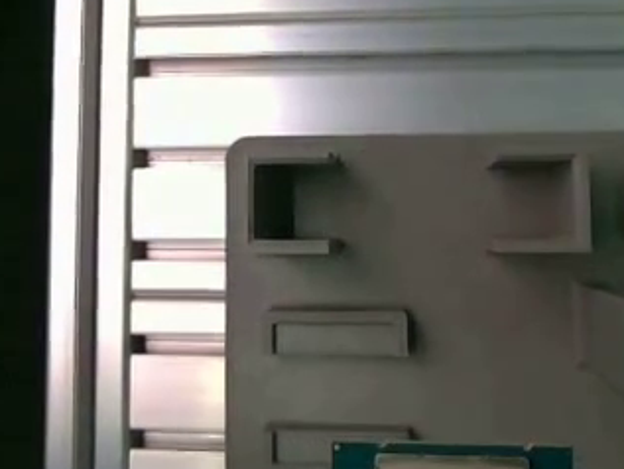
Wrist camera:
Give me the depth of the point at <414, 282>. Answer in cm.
31.8 cm

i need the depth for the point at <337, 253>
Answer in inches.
12.7 in

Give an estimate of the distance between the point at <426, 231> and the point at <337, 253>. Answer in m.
0.037 m

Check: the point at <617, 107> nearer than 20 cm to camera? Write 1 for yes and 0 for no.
0

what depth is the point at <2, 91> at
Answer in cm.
120.5 cm

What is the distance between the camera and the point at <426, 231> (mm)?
317 mm

